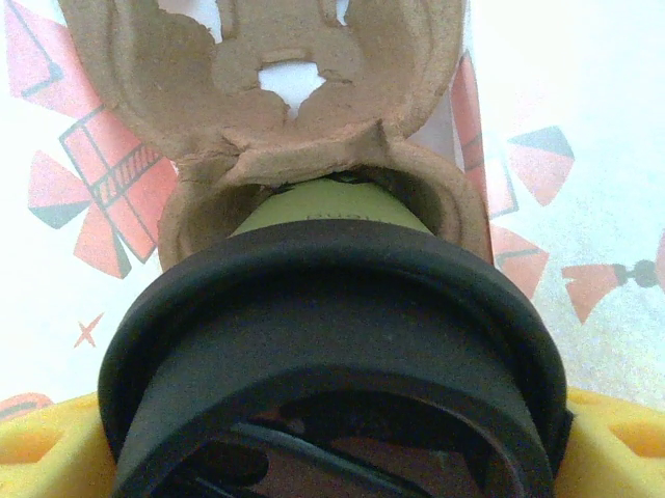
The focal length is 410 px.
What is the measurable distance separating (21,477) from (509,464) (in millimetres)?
72

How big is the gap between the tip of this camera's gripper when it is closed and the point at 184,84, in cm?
10.8

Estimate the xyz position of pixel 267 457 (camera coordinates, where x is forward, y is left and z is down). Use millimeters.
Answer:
(72, 11, 37)

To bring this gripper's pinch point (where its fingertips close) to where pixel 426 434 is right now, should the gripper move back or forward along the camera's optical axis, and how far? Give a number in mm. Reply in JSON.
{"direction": "back", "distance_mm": 22}

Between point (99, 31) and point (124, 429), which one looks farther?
point (99, 31)

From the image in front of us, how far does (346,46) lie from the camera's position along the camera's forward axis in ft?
0.448

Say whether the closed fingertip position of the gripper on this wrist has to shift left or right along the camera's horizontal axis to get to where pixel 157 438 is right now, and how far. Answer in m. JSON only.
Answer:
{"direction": "left", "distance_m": 0.025}

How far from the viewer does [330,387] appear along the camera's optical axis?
2.06 inches

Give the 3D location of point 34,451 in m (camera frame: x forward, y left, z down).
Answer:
(0.066, 0.047, 0.033)

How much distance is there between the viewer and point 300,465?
7.2 cm

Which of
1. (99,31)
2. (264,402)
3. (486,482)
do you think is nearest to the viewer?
(264,402)

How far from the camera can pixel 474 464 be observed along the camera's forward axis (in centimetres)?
7.3

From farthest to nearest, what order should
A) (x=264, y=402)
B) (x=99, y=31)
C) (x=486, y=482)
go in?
(x=99, y=31)
(x=486, y=482)
(x=264, y=402)

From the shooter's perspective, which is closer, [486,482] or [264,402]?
[264,402]

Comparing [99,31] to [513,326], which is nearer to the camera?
[513,326]

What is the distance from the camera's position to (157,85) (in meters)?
0.126

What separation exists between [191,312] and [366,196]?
0.051 m

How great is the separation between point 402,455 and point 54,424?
0.062 meters

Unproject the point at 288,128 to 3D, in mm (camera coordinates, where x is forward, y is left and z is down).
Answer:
(132, 13, -40)

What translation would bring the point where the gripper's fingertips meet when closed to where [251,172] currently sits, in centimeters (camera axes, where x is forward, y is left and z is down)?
(1.8, 2.2, -5.6)

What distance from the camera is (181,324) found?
0.068 m

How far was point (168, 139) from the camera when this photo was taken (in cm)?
12.3

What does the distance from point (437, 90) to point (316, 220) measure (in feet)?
0.246

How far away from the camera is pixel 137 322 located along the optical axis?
0.214 feet

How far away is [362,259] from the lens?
0.201ft

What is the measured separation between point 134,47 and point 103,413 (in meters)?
0.104
